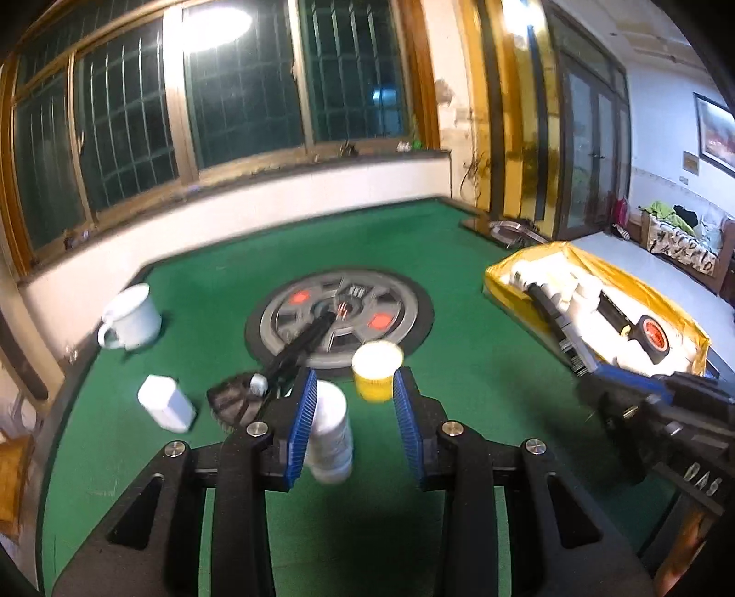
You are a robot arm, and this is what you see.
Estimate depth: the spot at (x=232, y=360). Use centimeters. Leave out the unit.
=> 28.2
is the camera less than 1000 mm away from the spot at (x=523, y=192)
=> No.
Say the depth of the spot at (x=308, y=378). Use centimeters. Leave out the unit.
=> 10.9
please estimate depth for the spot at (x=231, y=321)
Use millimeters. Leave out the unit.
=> 346
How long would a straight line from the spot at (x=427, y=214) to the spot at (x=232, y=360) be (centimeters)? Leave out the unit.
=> 55.0
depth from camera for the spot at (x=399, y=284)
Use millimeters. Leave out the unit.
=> 378
